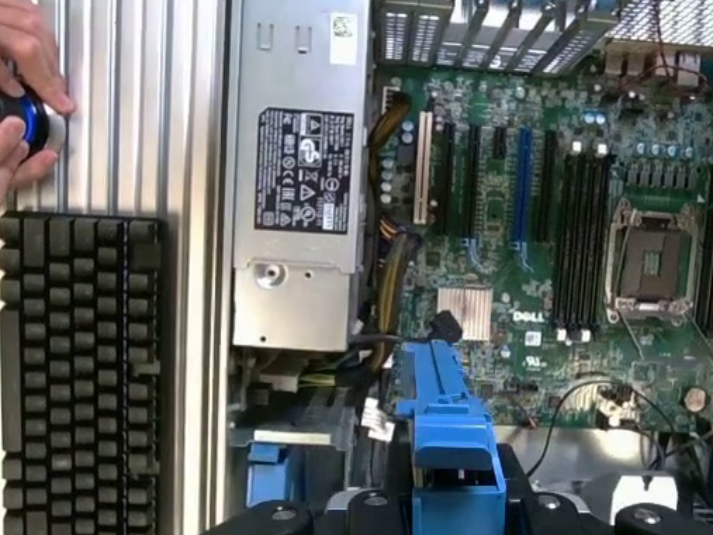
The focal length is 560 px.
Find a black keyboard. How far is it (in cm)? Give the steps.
Position in the image: (76, 400)
Edges: (3, 423), (158, 423)
Span in pixels = 158 - 3 = 155 px
Physical span ≈ 12.0 cm
Depth = focal length · physical span / span in pixels = 560 · 12.0 / 155 = 43.4 cm
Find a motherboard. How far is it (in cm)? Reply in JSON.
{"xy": [575, 244], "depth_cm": 46.0}
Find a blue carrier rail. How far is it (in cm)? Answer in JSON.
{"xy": [449, 428], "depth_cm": 12.5}
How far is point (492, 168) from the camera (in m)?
0.452
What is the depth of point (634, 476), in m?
0.398
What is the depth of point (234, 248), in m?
0.300
